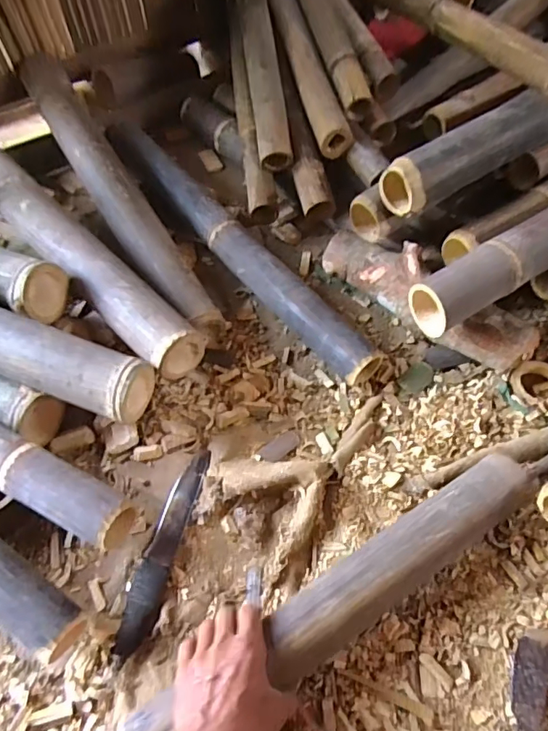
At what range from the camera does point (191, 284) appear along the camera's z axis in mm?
748

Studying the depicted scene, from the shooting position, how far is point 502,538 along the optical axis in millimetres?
587

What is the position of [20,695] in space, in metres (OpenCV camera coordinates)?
(-0.274, 0.357, 0.522)

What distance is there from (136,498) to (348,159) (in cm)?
59.8

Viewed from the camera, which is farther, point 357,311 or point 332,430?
point 357,311

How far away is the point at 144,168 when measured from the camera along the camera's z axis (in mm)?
930

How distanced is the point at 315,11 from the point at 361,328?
0.508 meters

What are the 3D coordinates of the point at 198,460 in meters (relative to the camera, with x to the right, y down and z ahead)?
(-0.100, 0.129, 0.666)

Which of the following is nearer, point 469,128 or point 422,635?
point 422,635

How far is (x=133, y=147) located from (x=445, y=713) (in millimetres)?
979

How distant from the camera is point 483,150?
0.664m

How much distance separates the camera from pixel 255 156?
0.847 meters

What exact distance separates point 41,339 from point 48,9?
0.633 m

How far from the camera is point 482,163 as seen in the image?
0.674 m

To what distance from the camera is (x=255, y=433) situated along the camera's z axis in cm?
67.9

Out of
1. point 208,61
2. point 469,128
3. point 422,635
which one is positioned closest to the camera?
point 422,635

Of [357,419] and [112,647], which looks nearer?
[112,647]

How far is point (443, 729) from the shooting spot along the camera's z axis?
1.584ft

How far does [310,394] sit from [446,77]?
599 mm

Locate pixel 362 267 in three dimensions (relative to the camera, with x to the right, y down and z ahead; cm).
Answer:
(13.4, -14.3, 76.5)

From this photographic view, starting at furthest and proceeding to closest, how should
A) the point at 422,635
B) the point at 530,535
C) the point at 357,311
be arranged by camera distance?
the point at 357,311, the point at 530,535, the point at 422,635

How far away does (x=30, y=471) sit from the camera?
1.824 feet

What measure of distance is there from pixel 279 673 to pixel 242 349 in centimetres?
43.8
